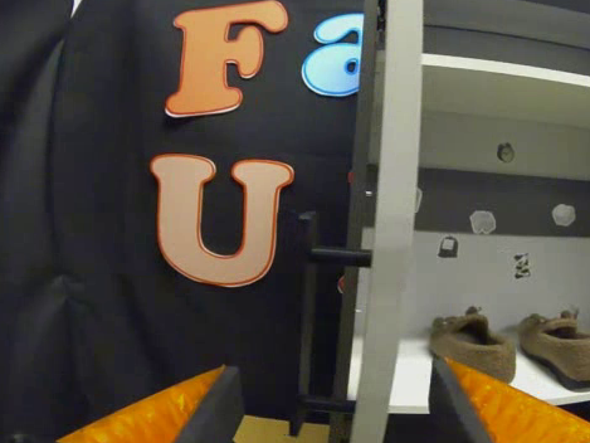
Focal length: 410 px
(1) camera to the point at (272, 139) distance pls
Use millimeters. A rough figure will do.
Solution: 814 millimetres.
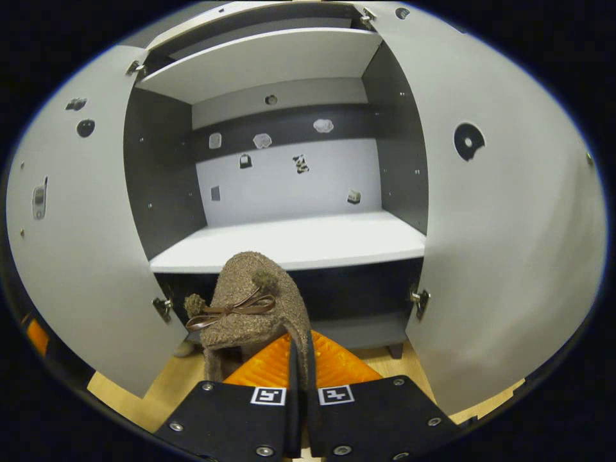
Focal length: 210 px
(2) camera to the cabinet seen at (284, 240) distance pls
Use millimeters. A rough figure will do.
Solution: 377 millimetres.
